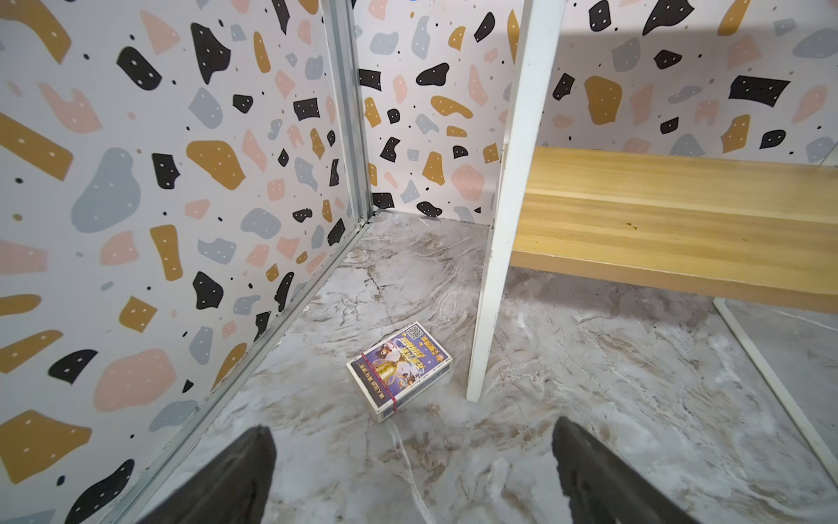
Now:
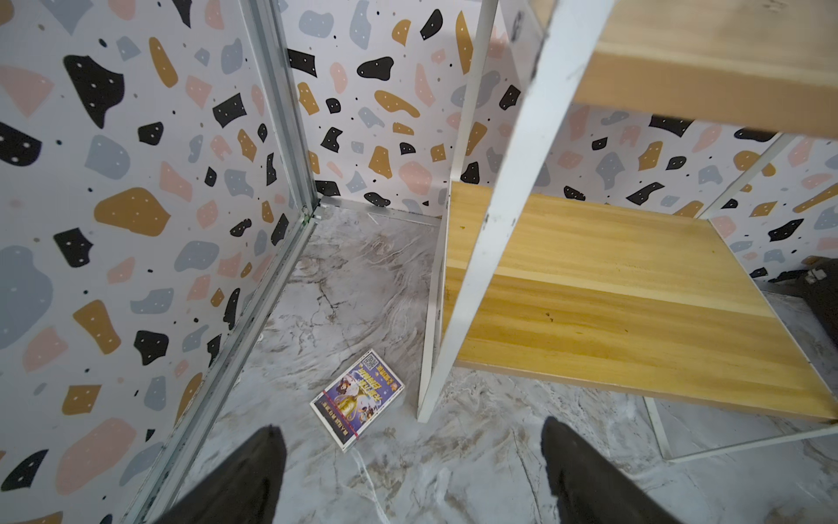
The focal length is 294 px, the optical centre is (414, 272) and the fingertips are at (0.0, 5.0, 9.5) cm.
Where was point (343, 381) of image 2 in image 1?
[384, 347]
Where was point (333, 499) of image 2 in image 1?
[361, 472]
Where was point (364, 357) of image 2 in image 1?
[408, 327]
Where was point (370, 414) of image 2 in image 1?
[411, 381]
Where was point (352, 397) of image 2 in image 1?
[392, 362]
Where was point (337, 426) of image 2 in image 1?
[373, 389]
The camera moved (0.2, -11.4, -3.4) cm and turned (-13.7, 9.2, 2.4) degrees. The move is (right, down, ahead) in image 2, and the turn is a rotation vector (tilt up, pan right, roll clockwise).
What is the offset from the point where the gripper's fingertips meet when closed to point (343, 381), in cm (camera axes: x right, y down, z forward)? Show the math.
In image 1: (384, 347)
Lens distortion: small
With the camera's turn undone = (384, 347) rotated by (13.7, -9.2, -2.4) degrees = (338, 278)
Parallax in y = 278 - 381 = -103 px
Pixels from centre = 278 - 272 = 6 px
Depth = (focal length * move down - pixels from centre * move ahead) / parallax = (294 * (-11.4) - 6 * (-3.4)) / (-103) = (-3351.6 - (-20.4)) / (-103) = -3331.2 / (-103) = 32.3 cm
Right of the camera ≈ -7.7 cm
Down from the camera ≈ 11.2 cm
Offset = (right, down, depth) - fingertips = (-7.7, 11.2, 32.3) - (0.0, 5.0, 9.5) = (-7.7, 6.2, 22.8) cm
Between the fingers? no
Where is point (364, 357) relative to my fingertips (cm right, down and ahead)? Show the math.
In image 1: (408, 327)
Lens distortion: small
With the camera's turn undone = (408, 327) rotated by (13.7, -9.2, -2.4) degrees = (361, 257)
Parallax in y = 257 - 357 = -100 px
Pixels from centre = 257 - 272 = -15 px
Depth = (focal length * move down - pixels from centre * move ahead) / parallax = (294 * (-11.4) - (-15) * (-3.4)) / (-100) = (-3351.6 - 51) / (-100) = -3402.6 / (-100) = 34.0 cm
Right of the camera ≈ -5.7 cm
Down from the camera ≈ 9.2 cm
Offset = (right, down, depth) - fingertips = (-5.7, 9.2, 34.0) - (0.0, 5.0, 9.5) = (-5.7, 4.2, 24.5) cm
Between the fingers? no
